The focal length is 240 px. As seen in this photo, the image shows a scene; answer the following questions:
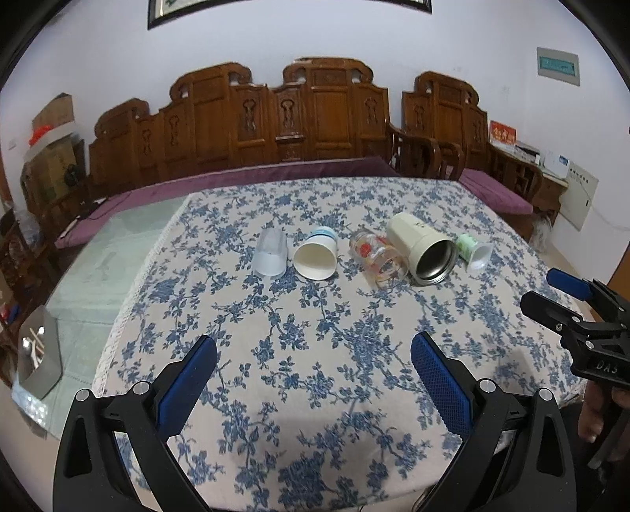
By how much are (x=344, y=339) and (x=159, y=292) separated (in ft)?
1.113

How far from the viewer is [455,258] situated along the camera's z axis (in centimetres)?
36.8

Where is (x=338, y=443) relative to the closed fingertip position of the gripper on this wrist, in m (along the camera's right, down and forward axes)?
(0.026, 0.155, 0.081)

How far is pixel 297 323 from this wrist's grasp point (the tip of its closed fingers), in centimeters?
21.5

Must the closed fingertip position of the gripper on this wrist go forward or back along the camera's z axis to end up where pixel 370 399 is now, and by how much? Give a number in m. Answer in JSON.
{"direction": "forward", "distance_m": 0.120}

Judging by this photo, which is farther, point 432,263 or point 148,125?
point 148,125

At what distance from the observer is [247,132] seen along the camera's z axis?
120.1 centimetres

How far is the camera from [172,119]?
1089 mm

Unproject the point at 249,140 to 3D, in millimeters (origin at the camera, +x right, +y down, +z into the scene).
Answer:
(-375, -732, 1224)

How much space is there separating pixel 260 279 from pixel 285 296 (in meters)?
0.062

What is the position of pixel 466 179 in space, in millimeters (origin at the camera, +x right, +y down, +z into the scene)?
(827, -480, 1067)

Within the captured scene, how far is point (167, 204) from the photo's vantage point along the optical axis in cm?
68.7

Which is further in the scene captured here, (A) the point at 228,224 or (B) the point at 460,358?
(A) the point at 228,224

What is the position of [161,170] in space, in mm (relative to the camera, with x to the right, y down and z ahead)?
(-974, -621, 1228)

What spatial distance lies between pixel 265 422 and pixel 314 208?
1.620 ft

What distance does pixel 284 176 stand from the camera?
1.094 m

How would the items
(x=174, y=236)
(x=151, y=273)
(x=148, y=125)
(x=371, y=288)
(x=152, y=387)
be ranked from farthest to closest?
1. (x=148, y=125)
2. (x=174, y=236)
3. (x=151, y=273)
4. (x=371, y=288)
5. (x=152, y=387)

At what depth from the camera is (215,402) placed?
0.805 feet

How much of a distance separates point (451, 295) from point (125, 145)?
1.894m

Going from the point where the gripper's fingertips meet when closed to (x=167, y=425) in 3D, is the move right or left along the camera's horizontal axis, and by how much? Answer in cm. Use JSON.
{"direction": "left", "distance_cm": 5.0}

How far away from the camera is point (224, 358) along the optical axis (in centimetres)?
29.4

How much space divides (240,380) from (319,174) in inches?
40.21

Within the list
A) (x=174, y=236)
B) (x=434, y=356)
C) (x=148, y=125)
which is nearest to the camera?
(x=434, y=356)

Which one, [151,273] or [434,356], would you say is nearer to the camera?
[434,356]

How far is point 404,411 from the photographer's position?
0.234 meters

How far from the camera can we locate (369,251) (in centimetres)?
38.0

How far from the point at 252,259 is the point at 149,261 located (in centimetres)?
25.5
